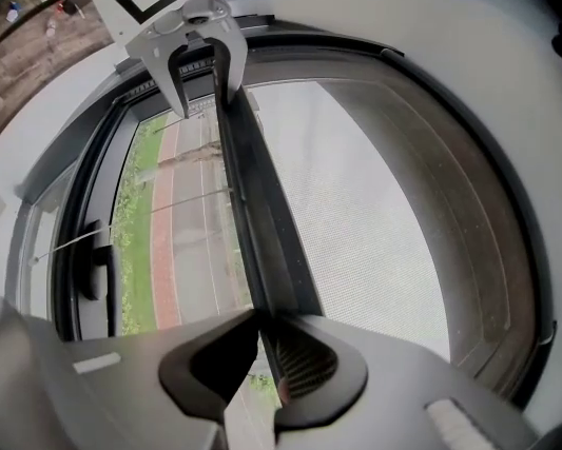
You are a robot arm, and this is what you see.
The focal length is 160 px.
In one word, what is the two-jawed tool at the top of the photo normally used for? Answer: Gripping
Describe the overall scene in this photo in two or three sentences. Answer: A wide, distorted view looks at a dark-framed window set in a pale wall, with grey gripper jaws at the bottom and another pale gripper-like tool at the top. Through the glass on the left there is a road, a reddish path and green grass seen from above. A pale panel with a fine mesh texture fills much of the right side.
Is the point at <256, 230> nearer the camera than the point at <224, 105> is? Format: JSON Answer: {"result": true}
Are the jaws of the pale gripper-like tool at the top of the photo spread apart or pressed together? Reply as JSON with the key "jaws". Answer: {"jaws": "spread apart"}
How much distance separates the camera from the point at <260, 290> in cm? Format: JSON Answer: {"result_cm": 10.5}
